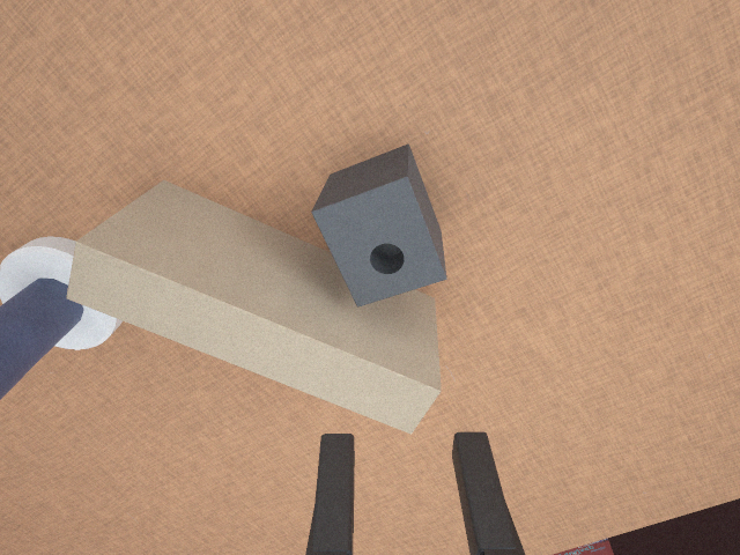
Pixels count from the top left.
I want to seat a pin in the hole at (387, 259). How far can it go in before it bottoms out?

~2.3 centimetres

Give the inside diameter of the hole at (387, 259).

~1.9 centimetres

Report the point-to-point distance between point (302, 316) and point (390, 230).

~6.9 centimetres

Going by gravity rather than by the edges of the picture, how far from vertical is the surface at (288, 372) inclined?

~90°

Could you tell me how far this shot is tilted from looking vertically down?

~29°

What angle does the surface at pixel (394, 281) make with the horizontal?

~0°

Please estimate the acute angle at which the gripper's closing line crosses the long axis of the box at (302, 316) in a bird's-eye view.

~25°

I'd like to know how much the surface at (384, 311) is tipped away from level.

~90°

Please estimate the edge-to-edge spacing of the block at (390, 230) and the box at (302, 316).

~0.9 centimetres

